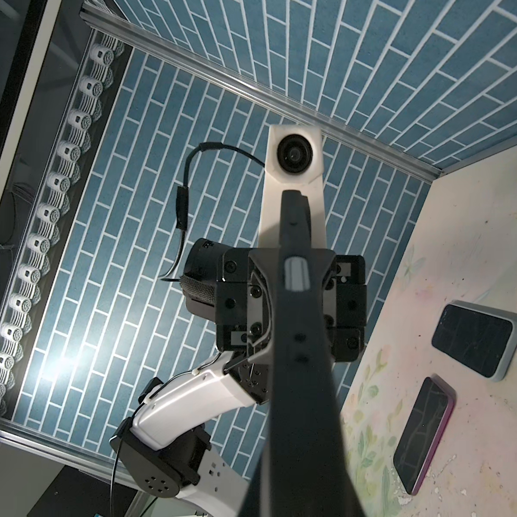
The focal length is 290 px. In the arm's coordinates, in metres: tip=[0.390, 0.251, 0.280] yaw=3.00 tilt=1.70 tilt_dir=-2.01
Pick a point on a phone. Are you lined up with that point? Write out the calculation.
Phone: pixel (428, 417)
Spot straight below the gripper: right of the picture
Error right in the picture ≈ -0.095 m
Error up in the picture ≈ 0.306 m
Picture right, in the arm's axes = (cos(yaw), sin(yaw)) = (cos(3.00), sin(3.00)) = (-0.990, 0.141)
Picture up, in the arm's axes = (-sin(yaw), cos(yaw)) = (-0.141, -0.990)
Move = error right × picture right + error up × picture up = -0.095 × (-0.990, 0.141) + 0.306 × (-0.141, -0.990) = (0.051, -0.316) m
Goal = tip + move = (0.390, 0.251) + (0.051, -0.316) = (0.441, -0.065) m
Distance to move = √(0.051² + (-0.316)²) = 0.320 m
Lined up (within 0.02 m)? 0.320 ≥ 0.02, so no
